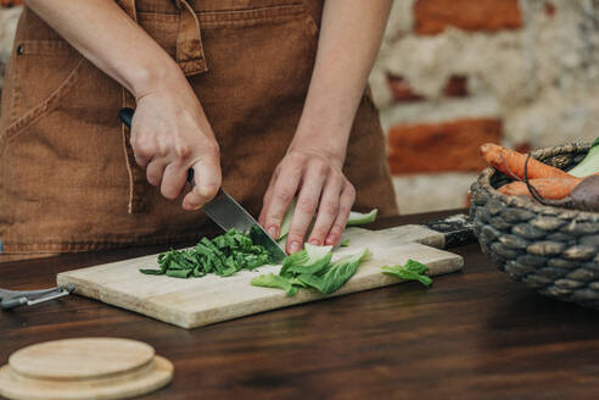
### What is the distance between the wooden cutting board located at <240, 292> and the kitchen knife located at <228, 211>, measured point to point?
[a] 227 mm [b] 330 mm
a

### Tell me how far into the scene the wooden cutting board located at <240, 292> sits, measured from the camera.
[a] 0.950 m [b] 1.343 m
b

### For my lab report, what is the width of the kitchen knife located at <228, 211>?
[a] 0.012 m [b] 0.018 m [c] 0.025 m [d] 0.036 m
d

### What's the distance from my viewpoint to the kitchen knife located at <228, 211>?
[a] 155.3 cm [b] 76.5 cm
a

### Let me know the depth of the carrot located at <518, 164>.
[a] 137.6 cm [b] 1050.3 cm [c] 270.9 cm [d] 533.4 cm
a

